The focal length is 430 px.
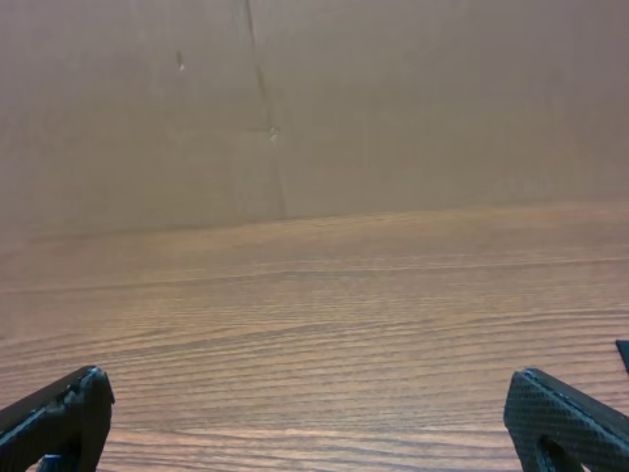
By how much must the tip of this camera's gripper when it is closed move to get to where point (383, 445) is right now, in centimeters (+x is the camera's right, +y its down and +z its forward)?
(4.8, 10.7, 19.2)

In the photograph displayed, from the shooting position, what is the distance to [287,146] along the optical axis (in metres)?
0.590

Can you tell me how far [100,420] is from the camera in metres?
0.091

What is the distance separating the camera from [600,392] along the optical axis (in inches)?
11.97

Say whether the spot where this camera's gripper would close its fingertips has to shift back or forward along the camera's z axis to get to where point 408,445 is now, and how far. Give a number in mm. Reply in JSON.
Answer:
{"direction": "forward", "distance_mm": 190}

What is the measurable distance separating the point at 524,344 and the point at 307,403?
0.616ft

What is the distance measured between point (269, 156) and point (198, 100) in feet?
0.394

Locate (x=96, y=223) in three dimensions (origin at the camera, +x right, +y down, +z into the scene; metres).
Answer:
(-0.349, -0.020, 0.672)

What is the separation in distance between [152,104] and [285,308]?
344mm

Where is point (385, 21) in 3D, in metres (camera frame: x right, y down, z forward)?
(0.086, -0.257, 0.508)

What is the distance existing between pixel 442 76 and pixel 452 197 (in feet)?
0.546

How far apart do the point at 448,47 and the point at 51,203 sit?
62.2 cm

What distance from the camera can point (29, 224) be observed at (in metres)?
0.681

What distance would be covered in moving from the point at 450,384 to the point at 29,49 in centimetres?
63.8

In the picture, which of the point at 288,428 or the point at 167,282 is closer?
the point at 288,428

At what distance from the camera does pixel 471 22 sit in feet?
1.650

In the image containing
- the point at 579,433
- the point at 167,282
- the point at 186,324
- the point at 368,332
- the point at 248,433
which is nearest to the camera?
the point at 579,433

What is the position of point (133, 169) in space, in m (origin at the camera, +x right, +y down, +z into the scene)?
(-0.268, -0.098, 0.621)

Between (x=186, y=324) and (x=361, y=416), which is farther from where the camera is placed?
(x=186, y=324)

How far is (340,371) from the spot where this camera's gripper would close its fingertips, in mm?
270

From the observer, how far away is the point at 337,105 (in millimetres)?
559

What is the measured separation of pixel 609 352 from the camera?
337mm

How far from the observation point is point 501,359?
343 millimetres

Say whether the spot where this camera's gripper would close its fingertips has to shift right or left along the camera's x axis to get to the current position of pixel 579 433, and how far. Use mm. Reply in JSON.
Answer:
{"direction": "right", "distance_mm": 46}

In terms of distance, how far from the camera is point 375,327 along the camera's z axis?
0.398m

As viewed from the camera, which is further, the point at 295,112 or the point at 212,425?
the point at 295,112

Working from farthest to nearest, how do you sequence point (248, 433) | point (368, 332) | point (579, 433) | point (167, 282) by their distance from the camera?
point (167, 282) > point (368, 332) > point (248, 433) > point (579, 433)
